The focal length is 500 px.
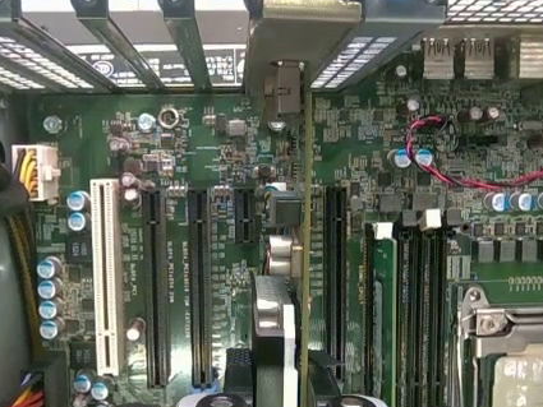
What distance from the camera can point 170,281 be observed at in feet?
0.75

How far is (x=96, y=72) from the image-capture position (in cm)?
18.2

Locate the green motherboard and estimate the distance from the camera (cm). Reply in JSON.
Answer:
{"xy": [217, 149], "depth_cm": 22.8}

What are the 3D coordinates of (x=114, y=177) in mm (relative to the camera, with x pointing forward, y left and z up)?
(224, 71, 11)

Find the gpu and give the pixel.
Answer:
(275, 336)

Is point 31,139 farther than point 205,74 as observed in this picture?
Yes

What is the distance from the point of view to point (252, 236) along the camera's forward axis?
228mm

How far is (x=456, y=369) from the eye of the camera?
239 millimetres

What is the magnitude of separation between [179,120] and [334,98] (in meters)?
0.07

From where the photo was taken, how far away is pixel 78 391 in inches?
8.79

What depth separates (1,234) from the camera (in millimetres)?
208

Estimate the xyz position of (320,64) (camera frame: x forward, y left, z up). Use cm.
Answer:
(16.6, -1.6, 4.6)

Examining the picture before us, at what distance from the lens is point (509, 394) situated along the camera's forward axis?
23.8 cm

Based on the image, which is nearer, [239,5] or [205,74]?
[239,5]

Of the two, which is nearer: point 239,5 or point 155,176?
point 239,5

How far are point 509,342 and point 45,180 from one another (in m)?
0.22

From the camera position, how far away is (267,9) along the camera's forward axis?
0.384 feet

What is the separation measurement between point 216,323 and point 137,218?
0.06 meters

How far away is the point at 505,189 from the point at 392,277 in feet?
0.25
